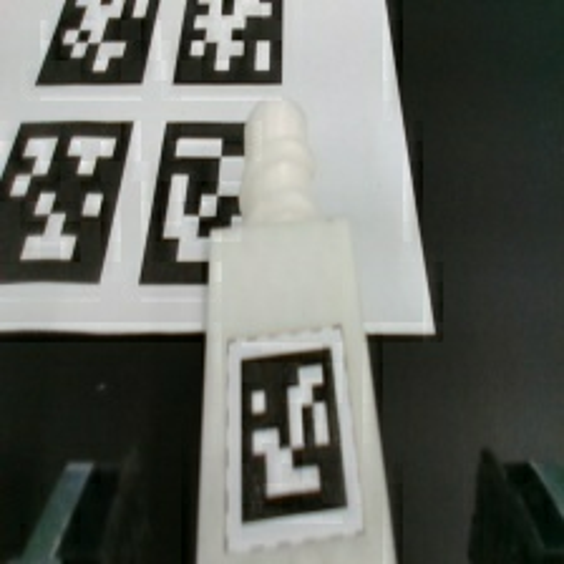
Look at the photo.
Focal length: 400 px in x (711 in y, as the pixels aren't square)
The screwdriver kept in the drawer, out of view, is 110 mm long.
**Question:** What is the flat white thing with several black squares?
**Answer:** It is a sheet printed with black-and-white fiducial markers.

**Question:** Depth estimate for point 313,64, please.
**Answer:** 7.0 inches.

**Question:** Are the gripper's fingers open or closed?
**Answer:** The gripper's fingers are open.

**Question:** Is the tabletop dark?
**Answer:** Yes, it is.

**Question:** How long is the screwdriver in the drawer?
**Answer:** The screwdriver is 110 mm long.

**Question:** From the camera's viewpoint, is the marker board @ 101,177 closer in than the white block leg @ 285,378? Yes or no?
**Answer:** No.

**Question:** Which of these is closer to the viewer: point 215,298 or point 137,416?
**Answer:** Point 215,298.

